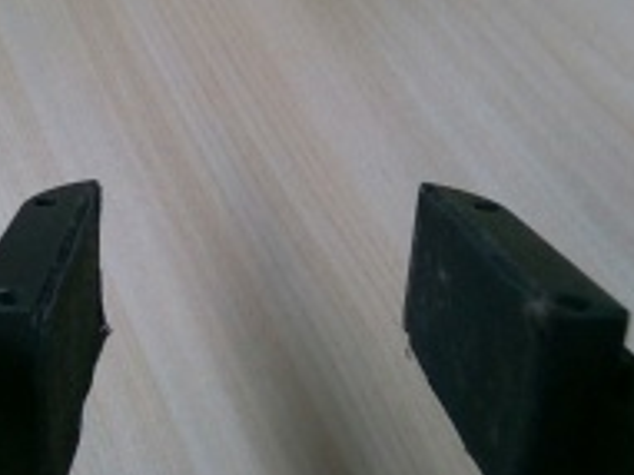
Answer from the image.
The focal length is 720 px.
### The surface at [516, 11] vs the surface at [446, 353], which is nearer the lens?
The surface at [446, 353] is nearer.

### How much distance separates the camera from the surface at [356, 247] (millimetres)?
The depth is 162 millimetres.

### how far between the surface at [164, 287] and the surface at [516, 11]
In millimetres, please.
Just about 104 millimetres.

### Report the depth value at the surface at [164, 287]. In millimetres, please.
The depth is 160 millimetres.

